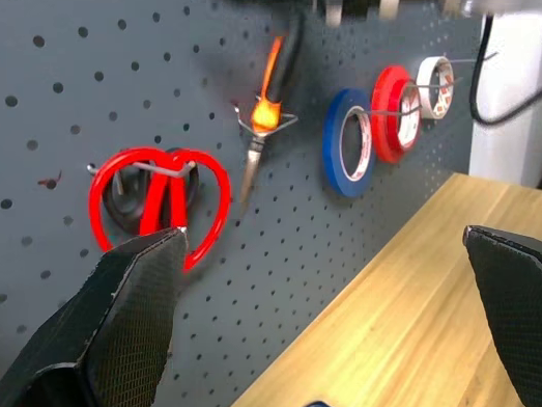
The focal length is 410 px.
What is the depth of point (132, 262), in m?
0.075
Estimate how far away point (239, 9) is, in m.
0.289
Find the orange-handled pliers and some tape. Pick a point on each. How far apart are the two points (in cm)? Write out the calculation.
Orange-handled pliers: pixel (266, 113), depth ≈ 30.3 cm
Tape: pixel (349, 103), depth ≈ 40.3 cm
Offset in the image plane ≈ 8.3 cm
Depth offset = 40.3 − 30.3 = 10.0 cm
Total distance = √(offset in the image plane² + depth offset²) = √(8.3² + 10.0²) = 13.0 cm
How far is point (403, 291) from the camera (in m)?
0.496
